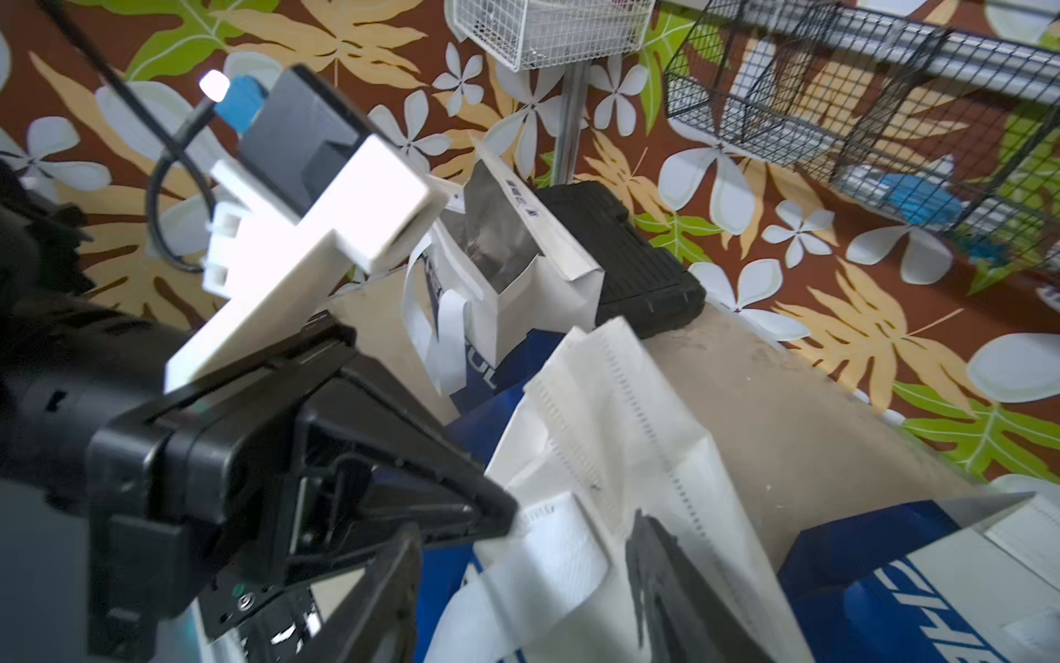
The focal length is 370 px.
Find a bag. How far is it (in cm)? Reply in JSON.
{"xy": [524, 291], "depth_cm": 30.6}
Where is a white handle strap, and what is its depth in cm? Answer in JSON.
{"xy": [439, 348], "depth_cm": 34.6}
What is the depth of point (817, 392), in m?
0.579
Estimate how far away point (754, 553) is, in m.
0.115
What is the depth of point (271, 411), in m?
0.102
